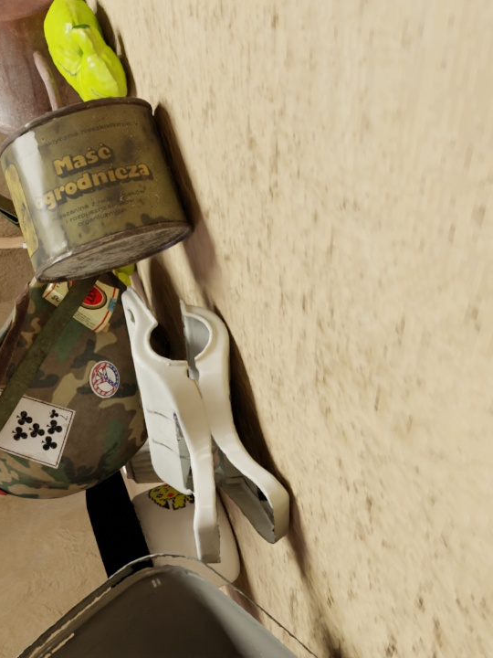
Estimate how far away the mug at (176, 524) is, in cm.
70.7
